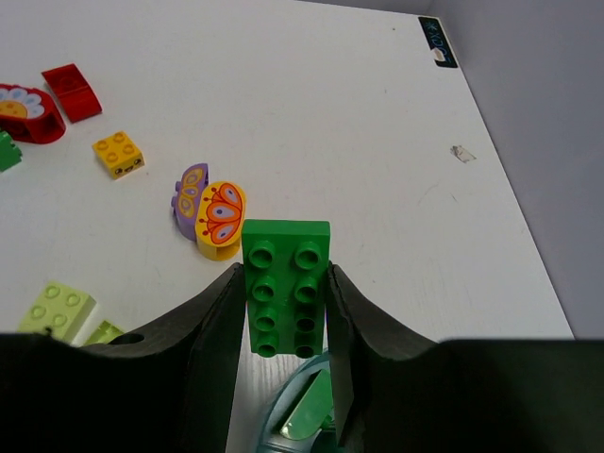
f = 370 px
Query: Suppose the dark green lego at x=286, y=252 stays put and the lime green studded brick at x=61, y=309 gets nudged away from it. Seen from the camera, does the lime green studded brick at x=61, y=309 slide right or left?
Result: left
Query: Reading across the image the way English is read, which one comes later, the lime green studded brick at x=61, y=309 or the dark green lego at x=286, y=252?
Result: the dark green lego
